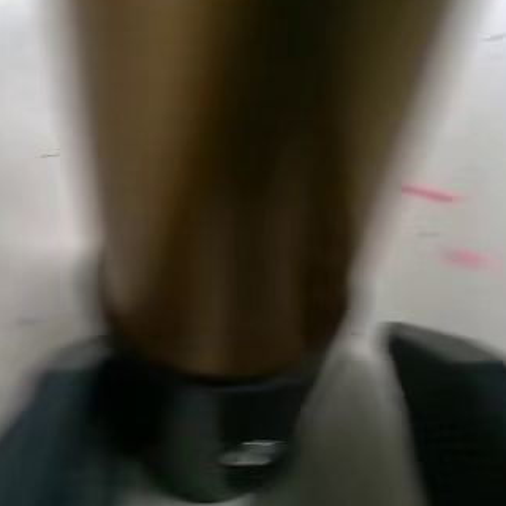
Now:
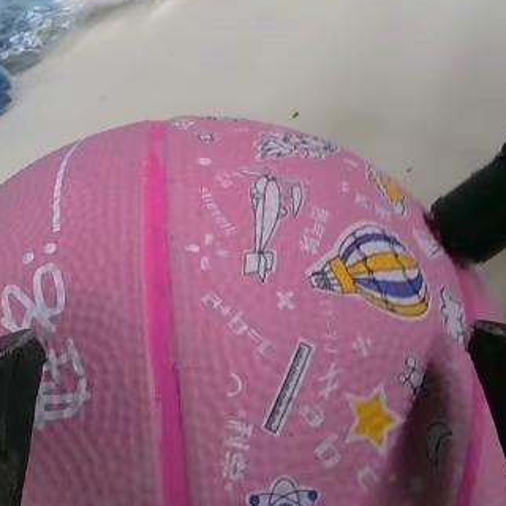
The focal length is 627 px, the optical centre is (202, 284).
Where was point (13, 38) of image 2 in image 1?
out of view
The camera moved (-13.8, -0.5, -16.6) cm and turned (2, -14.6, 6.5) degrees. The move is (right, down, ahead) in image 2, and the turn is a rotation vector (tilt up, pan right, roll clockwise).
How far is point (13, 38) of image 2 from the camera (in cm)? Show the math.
In image 1: out of view, so can't triangulate
Estimated depth ≈ 52.6 cm
